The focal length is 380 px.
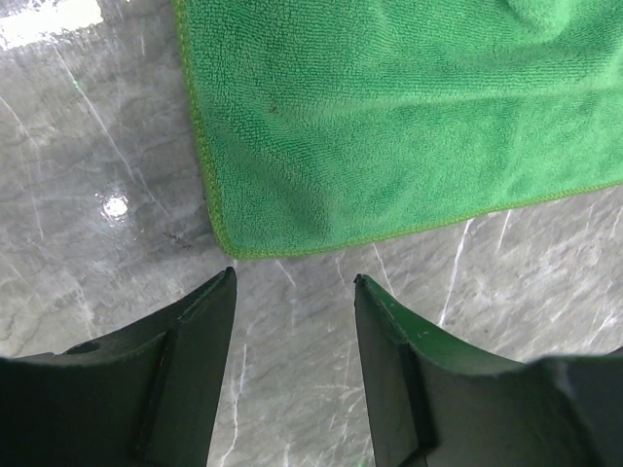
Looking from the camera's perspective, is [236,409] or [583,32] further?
[236,409]

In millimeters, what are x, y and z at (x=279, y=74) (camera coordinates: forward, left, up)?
(143, 11, 61)

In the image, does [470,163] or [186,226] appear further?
[470,163]

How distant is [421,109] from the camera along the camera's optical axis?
171 mm

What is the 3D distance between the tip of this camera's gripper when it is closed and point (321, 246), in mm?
40

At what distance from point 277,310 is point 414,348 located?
129 mm

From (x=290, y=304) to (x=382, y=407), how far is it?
0.11m

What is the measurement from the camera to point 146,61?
5.12 inches

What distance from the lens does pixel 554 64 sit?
0.567ft

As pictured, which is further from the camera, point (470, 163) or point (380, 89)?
point (470, 163)

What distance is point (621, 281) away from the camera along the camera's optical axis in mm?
303

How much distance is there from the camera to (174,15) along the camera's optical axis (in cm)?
12.6

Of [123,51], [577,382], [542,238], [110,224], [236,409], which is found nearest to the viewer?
[577,382]

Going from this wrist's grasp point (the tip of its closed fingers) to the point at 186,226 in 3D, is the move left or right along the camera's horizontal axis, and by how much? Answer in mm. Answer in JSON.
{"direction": "left", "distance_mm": 47}

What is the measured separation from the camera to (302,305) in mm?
203

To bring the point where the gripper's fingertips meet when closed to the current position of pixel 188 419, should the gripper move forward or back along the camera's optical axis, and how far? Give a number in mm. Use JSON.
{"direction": "back", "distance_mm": 55}

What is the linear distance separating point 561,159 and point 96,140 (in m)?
0.23

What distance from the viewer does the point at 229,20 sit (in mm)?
130

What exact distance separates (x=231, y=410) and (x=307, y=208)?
0.13 metres

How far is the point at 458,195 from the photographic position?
200 mm

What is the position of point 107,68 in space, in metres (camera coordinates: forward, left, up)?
(0.127, 0.068, 0.057)

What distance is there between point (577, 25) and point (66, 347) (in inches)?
10.94

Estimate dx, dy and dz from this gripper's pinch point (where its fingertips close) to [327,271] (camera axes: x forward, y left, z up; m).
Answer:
(0.049, -0.015, -0.001)

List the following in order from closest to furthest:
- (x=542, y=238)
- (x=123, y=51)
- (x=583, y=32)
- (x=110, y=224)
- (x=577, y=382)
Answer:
(x=577, y=382)
(x=123, y=51)
(x=110, y=224)
(x=583, y=32)
(x=542, y=238)

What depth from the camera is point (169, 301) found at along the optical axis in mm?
175

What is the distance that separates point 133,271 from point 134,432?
107mm

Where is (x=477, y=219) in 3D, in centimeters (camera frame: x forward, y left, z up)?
(21.8, -9.6, 1.0)
